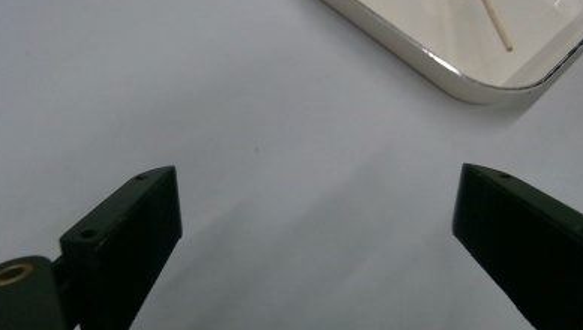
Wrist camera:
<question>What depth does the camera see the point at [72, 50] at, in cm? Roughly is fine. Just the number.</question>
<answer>16</answer>
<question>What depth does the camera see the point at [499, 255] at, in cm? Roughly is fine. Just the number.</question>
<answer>8</answer>
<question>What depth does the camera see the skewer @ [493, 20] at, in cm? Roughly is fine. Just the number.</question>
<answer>19</answer>
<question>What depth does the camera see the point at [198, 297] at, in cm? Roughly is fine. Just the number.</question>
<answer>11</answer>
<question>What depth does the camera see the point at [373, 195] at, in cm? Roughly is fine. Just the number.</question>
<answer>14</answer>
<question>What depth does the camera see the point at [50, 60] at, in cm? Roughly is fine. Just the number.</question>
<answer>16</answer>
